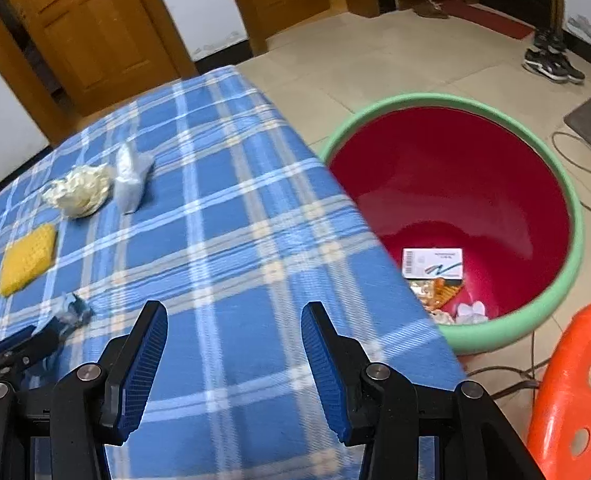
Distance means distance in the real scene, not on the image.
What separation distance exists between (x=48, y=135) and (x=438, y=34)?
7.896 feet

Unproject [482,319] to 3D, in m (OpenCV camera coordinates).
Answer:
(0.253, 0.105, 0.376)

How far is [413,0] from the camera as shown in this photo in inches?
72.25

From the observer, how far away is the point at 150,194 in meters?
0.274

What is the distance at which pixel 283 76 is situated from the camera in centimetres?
150.5

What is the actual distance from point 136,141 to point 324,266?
10.70 inches

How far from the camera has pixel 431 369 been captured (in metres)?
0.149

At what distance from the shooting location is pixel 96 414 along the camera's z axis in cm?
6.0

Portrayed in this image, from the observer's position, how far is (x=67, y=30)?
1332 mm

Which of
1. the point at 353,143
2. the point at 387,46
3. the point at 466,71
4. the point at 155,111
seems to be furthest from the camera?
the point at 387,46

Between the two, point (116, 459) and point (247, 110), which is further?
point (247, 110)

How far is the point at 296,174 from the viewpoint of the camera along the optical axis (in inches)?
9.86

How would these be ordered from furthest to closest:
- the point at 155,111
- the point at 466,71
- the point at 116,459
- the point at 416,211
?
the point at 466,71 > the point at 416,211 > the point at 155,111 > the point at 116,459

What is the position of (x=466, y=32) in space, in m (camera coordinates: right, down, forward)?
(1.129, -1.226, 1.523)

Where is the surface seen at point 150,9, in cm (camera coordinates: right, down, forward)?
(-71.8, -124.1, 130.2)

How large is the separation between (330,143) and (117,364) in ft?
0.862

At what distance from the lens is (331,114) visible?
1231mm

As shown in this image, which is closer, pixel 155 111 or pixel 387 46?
pixel 155 111

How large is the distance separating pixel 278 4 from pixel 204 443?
2379 mm

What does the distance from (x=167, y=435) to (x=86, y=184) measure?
0.238 metres

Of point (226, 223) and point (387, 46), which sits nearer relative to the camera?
point (226, 223)

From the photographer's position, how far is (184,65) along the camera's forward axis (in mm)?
1610

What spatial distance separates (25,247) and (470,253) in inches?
21.58
